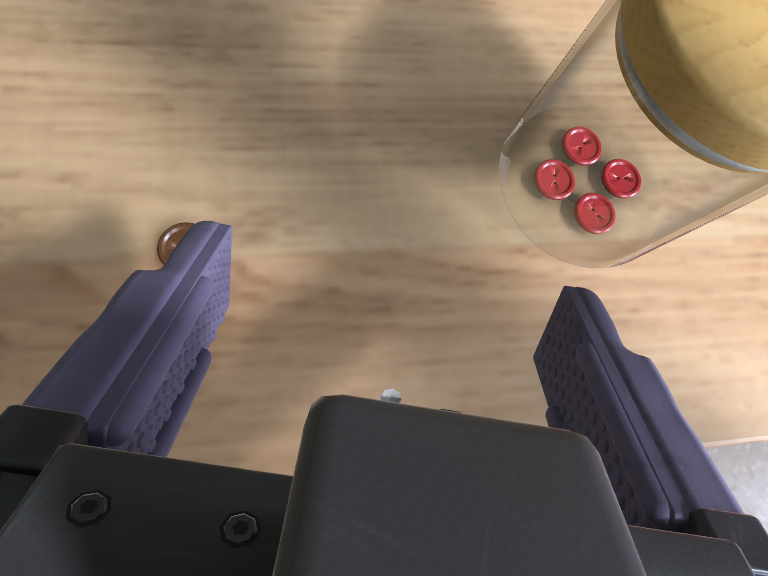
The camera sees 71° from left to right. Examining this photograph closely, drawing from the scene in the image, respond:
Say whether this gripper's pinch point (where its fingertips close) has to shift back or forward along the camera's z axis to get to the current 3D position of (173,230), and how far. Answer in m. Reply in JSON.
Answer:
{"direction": "forward", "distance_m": 0.069}

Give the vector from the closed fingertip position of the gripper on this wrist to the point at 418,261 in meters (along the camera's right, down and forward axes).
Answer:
(0.013, -0.014, 0.087)

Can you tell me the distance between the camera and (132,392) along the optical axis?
9.2 centimetres

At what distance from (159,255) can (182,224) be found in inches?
0.64

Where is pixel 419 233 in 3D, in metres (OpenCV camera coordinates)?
(0.017, -0.025, 0.249)

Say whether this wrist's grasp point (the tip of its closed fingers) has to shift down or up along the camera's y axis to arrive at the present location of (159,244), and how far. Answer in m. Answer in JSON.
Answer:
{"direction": "up", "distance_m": 0.020}

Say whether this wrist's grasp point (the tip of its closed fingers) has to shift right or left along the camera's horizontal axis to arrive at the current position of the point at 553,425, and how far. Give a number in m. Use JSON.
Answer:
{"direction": "right", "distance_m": 0.041}

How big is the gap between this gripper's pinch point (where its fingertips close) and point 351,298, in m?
0.079

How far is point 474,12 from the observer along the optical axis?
11.24 inches

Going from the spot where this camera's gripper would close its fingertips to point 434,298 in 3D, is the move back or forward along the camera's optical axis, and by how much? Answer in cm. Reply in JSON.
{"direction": "forward", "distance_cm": 8.4}

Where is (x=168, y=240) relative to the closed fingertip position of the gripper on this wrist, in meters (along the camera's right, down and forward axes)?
(-0.094, -0.022, 0.068)

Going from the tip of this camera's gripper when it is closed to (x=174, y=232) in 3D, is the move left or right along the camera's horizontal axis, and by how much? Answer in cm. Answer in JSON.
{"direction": "left", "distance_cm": 9.2}

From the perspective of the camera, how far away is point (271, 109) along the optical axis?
0.827 ft

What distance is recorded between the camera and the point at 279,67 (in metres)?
0.258

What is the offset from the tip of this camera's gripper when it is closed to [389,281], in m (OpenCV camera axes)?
(0.000, -0.005, 0.082)

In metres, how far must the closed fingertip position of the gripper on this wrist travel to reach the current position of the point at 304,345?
0.081

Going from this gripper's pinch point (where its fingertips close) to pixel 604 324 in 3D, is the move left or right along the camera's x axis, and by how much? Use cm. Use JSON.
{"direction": "right", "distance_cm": 5.5}

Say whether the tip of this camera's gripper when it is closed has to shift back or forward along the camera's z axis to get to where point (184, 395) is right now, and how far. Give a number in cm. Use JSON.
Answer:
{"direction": "back", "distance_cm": 3.6}
